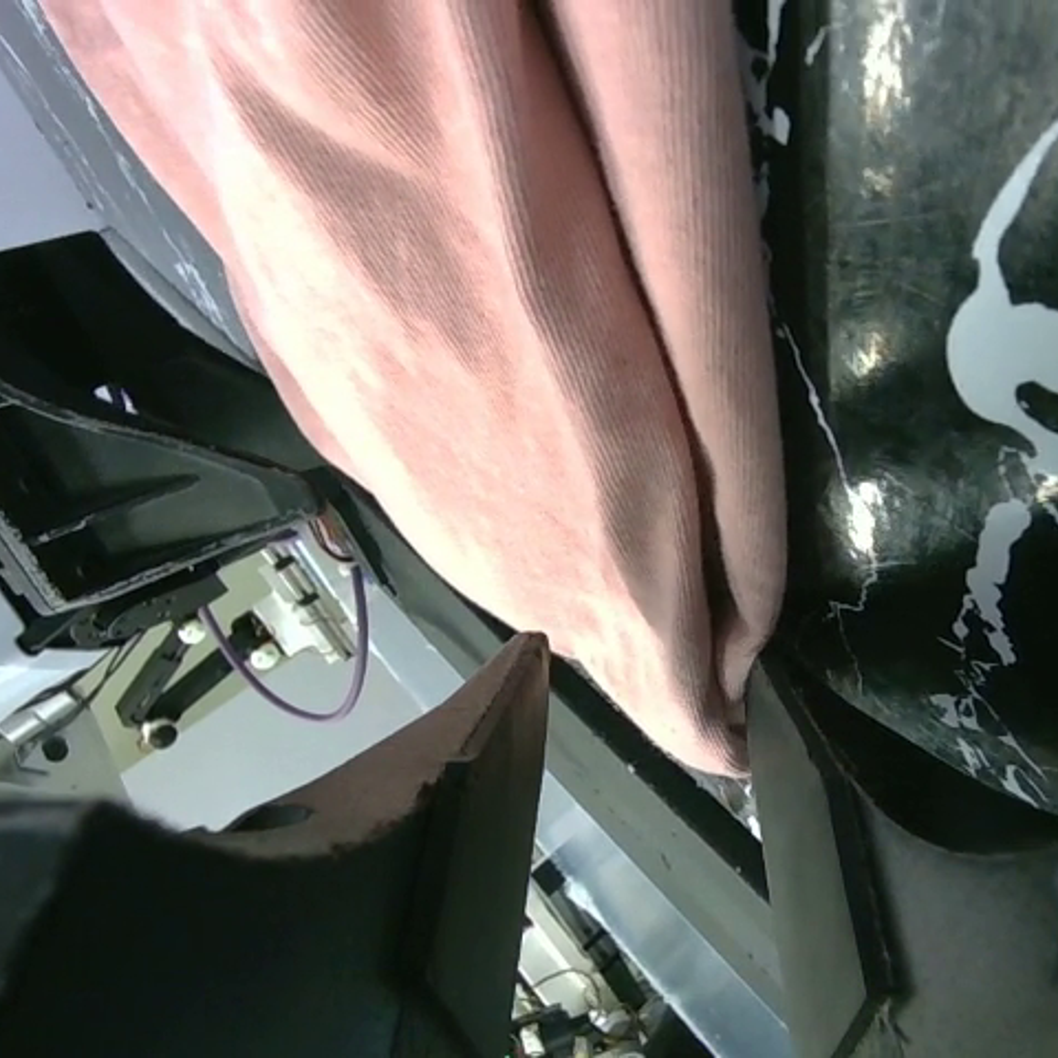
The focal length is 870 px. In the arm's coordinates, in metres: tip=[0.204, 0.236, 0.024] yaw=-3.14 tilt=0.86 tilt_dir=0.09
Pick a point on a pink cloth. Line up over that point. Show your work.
Pink cloth: at (461, 369)
Where the gripper would land: (644, 650)
Error right in the image ≈ -0.036 m
Error up in the image ≈ 0.042 m
Image right, in the arm's axes = (cos(yaw), sin(yaw)) = (cos(-3.14), sin(-3.14)) = (-1.000, -0.002)
Image up, in the arm's axes = (-sin(yaw), cos(yaw)) = (0.002, -1.000)
Move = error right × image right + error up × image up = -0.036 × (-1.000, -0.002) + 0.042 × (0.002, -1.000) = (0.036, -0.042) m
New position = tip + move = (0.204, 0.236) + (0.036, -0.042) = (0.240, 0.194) m
Distance to move = √(0.036² + (-0.042)²) = 0.055 m
Lined up already (within 0.02 m)? 0.055 ≥ 0.02, so no
